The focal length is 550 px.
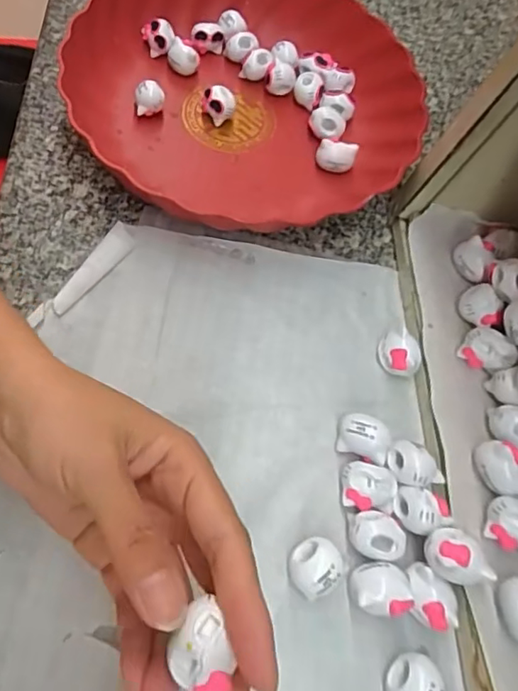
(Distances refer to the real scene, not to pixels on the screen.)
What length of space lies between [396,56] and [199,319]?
245 millimetres

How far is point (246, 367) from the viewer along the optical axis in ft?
1.050

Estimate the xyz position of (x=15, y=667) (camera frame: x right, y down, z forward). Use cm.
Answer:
(-10.8, 13.5, 24.8)

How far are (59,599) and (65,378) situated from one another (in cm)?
11.2

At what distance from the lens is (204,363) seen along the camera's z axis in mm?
316

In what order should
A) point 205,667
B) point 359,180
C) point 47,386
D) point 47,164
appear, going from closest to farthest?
point 205,667 → point 47,386 → point 47,164 → point 359,180

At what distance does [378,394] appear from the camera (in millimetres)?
338

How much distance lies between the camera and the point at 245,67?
0.399 metres

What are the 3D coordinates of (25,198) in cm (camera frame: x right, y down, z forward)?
(-15.5, -9.8, 32.9)

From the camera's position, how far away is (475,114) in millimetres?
294

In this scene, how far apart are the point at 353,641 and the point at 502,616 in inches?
2.57

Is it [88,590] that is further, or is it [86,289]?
[86,289]

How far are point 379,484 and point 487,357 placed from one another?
0.095 m

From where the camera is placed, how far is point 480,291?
34.3 centimetres

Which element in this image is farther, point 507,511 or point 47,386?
point 507,511

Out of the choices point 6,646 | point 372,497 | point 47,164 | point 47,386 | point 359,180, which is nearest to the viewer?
point 47,386

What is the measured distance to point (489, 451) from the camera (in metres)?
0.308

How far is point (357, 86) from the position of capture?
410mm

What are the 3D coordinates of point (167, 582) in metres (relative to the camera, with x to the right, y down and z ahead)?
(-0.031, 0.071, 0.184)

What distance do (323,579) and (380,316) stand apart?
15.3 centimetres

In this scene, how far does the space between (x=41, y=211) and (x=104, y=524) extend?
22.3 centimetres

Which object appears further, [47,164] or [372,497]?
[47,164]

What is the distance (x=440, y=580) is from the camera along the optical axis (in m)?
0.292
